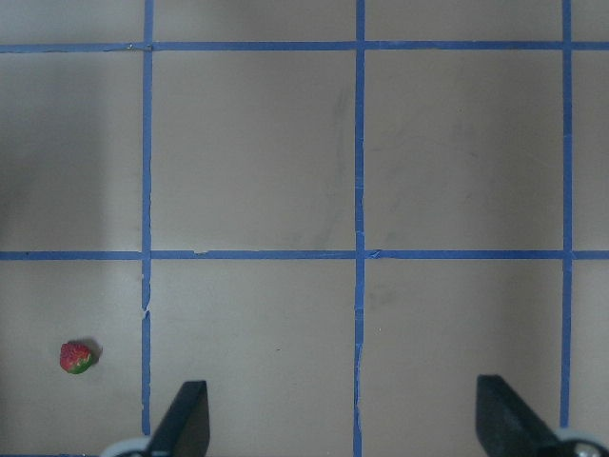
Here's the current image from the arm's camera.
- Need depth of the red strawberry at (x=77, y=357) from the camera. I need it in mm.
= 486
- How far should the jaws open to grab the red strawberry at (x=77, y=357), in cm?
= 3.4
